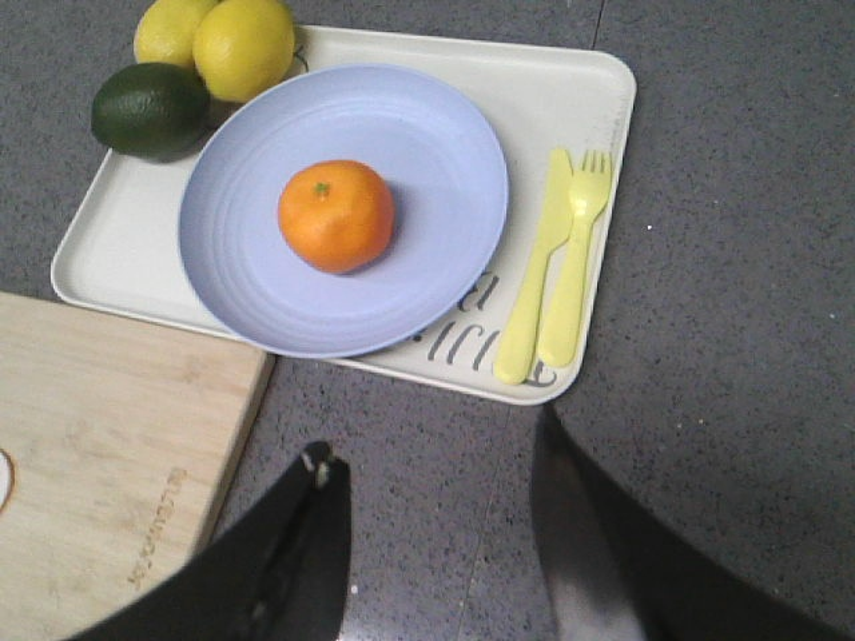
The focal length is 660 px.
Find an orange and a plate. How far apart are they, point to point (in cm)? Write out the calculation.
Orange: pixel (337, 207), depth ≈ 39.9 cm
Plate: pixel (388, 116), depth ≈ 49.5 cm
Gap across the image ≈ 8.6 cm
Depth gap = 49.5 - 39.9 = 9.6 cm
Distance = √(gap across the image² + depth gap²) = √(8.6² + 9.6²) = 12.9 cm
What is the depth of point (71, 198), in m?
0.52
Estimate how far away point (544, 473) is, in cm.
10.2
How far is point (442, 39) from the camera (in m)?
0.51
